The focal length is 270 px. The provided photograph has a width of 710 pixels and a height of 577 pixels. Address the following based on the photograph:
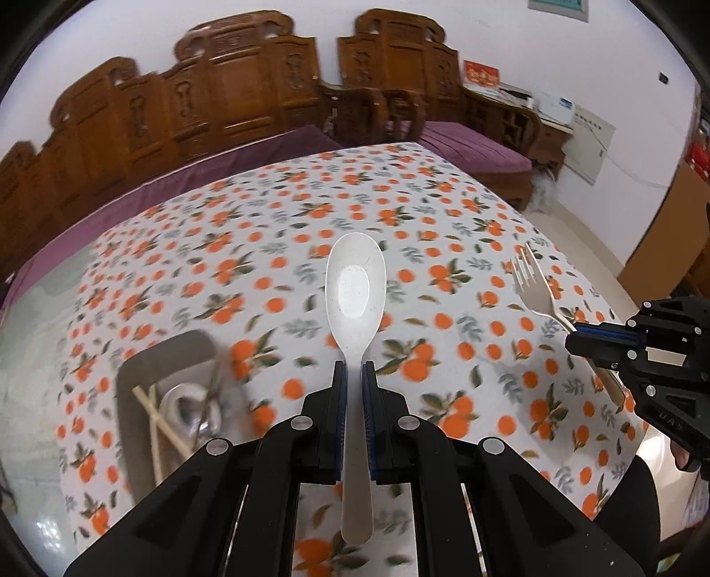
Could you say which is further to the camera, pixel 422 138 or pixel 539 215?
pixel 539 215

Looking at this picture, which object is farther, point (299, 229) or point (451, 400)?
point (299, 229)

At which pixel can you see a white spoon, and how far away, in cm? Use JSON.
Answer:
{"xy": [355, 288], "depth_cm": 14.6}

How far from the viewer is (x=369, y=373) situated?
111 mm

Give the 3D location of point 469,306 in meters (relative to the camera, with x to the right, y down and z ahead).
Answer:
(0.135, 0.005, 0.301)

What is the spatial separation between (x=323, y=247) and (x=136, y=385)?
289mm

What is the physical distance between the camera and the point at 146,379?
218 mm

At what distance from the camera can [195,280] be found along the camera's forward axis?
1.067 ft

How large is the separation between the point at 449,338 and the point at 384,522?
0.19 meters

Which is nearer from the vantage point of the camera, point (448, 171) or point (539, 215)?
point (448, 171)

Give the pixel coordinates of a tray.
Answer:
[132, 390]

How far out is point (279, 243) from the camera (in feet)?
1.21

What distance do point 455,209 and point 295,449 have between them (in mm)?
454

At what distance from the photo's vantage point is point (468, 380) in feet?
0.81

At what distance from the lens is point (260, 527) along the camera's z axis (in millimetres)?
39

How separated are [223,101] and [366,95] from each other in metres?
0.66

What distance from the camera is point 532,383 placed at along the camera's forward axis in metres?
0.24

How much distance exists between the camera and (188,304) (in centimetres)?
30.1

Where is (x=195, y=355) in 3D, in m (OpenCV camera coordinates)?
(-0.158, 0.053, 0.235)
